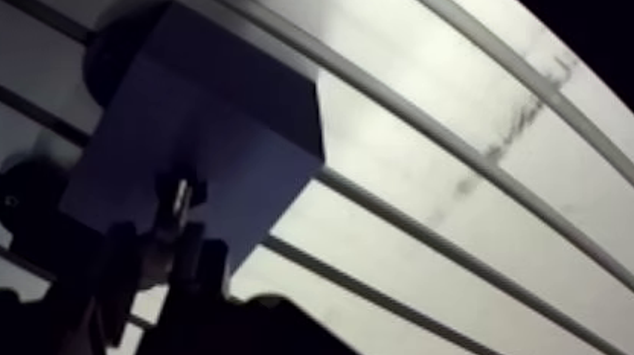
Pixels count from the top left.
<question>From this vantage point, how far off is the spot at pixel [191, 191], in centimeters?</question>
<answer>20.5 centimeters.</answer>
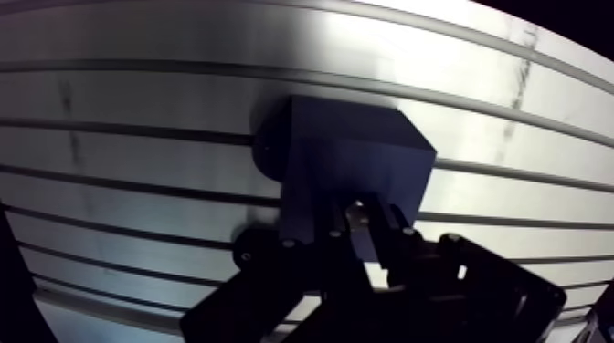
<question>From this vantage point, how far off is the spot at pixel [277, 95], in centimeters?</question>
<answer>22.9 centimeters.</answer>
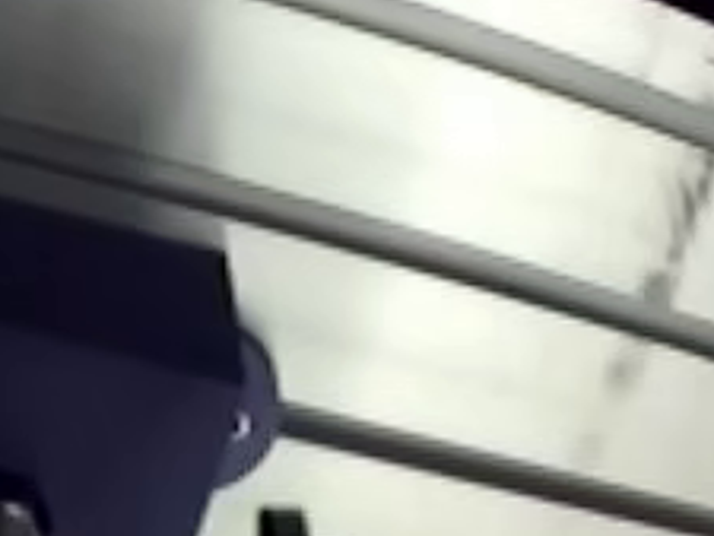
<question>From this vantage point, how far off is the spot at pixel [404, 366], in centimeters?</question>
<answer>29.3 centimeters.</answer>
